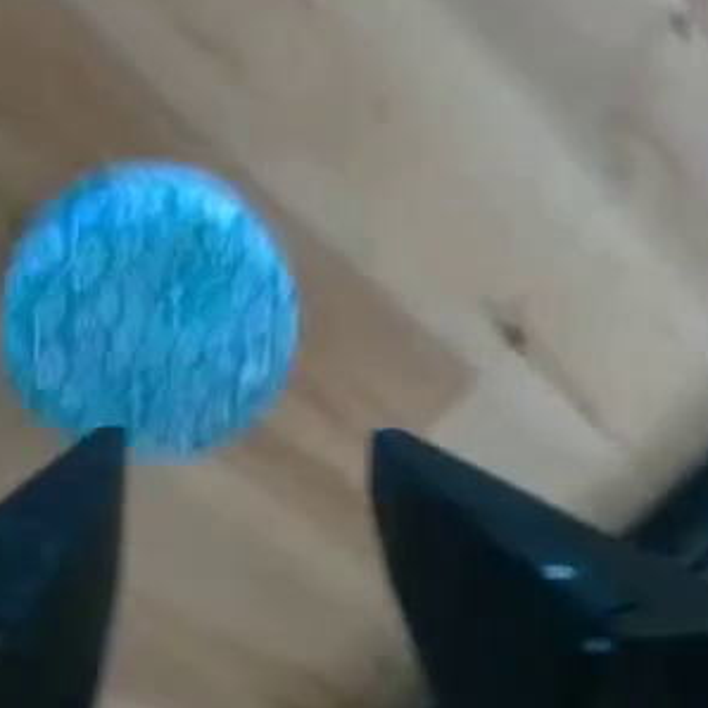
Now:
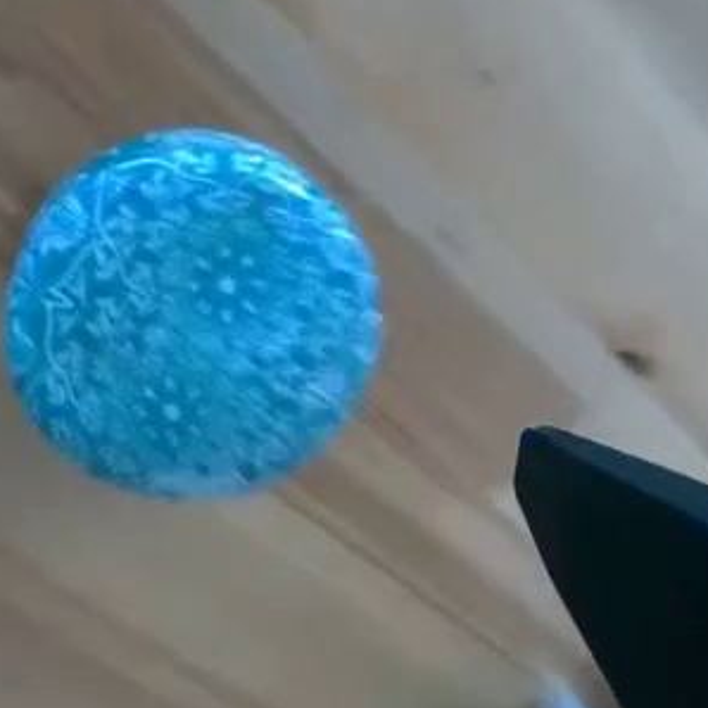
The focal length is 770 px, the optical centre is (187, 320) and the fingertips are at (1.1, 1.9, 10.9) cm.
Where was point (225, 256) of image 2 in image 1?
[174, 272]
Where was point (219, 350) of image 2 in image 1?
[171, 345]
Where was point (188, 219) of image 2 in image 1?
[144, 244]
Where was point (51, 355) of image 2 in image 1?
[38, 354]
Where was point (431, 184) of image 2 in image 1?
[343, 199]
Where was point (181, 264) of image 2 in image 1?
[140, 279]
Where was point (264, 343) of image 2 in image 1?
[207, 338]
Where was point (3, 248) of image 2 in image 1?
out of view
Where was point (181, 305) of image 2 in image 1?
[140, 311]
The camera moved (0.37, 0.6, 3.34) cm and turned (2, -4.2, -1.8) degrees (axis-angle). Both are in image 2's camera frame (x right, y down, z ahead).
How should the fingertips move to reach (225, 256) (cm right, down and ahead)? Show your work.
Match in image 1: (174, 272)
Lens distortion: small
With the camera's turn undone = (174, 272) rotated by (-2, 4.2, 1.8) degrees = (232, 299)
Parallax in y = 299 - 256 = 43 px
Pixels from centre = 299 - 320 = -21 px
Depth = (focal length * move down - pixels from centre * move ahead) / parallax = (770 * 0.6 - (-21) * 3.34) / 43 = (462 - (-70.14)) / 43 = 532.14 / 43 = 12.4 cm
Right of the camera = (x - centre x) * depth / focal length = (225 - 187) * 12.4 / 770 = 0.6 cm
Down from the camera = (y - centre y) * depth / focal length = (256 - 320) * 12.4 / 770 = -1.0 cm
From the fingertips = (right, down, depth) - fingertips = (0.6, -1.0, 12.4) - (1.1, 1.9, 10.9) = (-0.5, -2.9, 1.5) cm
If I closed now, would that point be between the fingertips? no
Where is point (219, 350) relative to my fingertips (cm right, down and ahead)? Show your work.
Match in image 1: (171, 345)
Lens distortion: small
With the camera's turn undone = (171, 345) rotated by (-2, 4.2, 1.8) degrees = (226, 372)
Parallax in y = 372 - 350 = 22 px
Pixels from centre = 372 - 320 = 52 px
Depth = (focal length * move down - pixels from centre * move ahead) / parallax = (770 * 0.6 - 52 * 3.34) / 22 = (462 - 173.68) / 22 = 288.32 / 22 = 13.1 cm
Right of the camera = (x - centre x) * depth / focal length = (219 - 187) * 13.1 / 770 = 0.5 cm
Down from the camera = (y - centre y) * depth / focal length = (350 - 320) * 13.1 / 770 = 0.5 cm
From the fingertips = (right, down, depth) - fingertips = (0.5, 0.5, 13.1) - (1.1, 1.9, 10.9) = (-0.6, -1.4, 2.2) cm
If I closed now, would that point be between the fingertips? no
